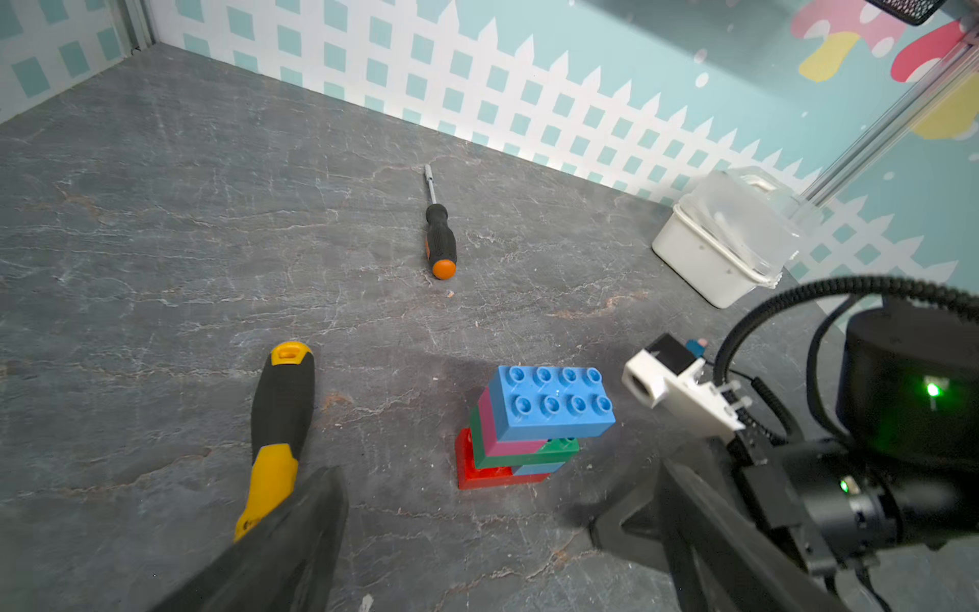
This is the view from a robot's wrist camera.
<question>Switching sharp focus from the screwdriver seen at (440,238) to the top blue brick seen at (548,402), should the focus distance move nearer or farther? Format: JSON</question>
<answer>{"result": "nearer"}</answer>
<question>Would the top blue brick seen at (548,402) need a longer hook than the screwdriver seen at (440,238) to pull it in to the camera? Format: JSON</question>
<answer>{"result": "no"}</answer>
